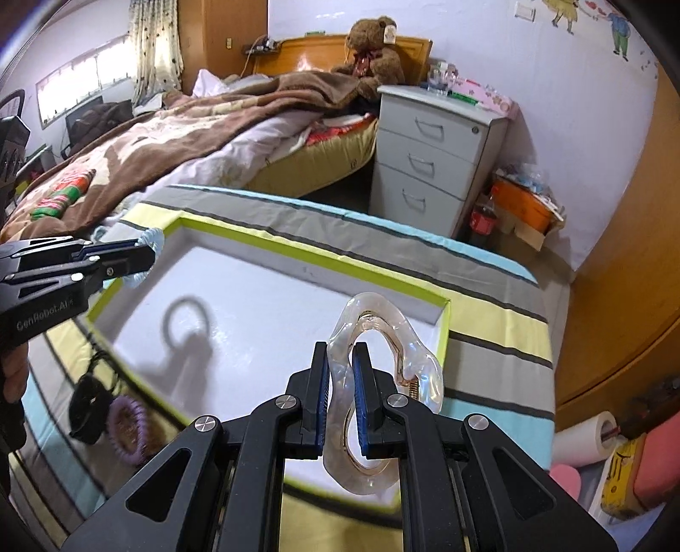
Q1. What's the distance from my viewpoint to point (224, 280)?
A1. 22.4 cm

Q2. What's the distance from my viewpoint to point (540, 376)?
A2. 17.1 cm

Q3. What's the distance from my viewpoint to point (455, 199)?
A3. 79.9 cm

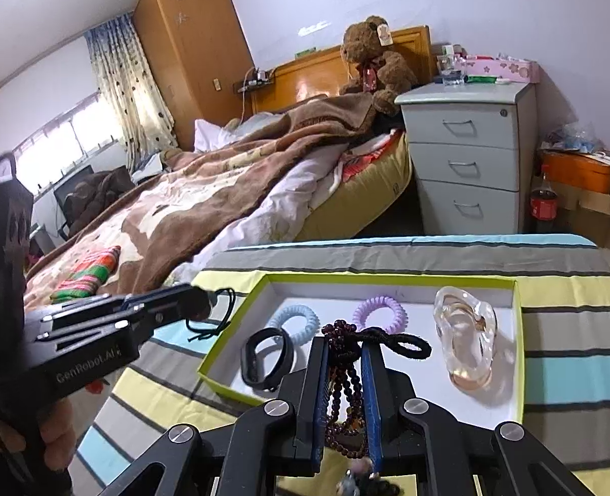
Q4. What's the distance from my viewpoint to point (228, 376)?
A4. 29.5 cm

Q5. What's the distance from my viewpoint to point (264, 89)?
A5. 199.7 cm

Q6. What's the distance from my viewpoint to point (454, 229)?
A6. 105.7 cm

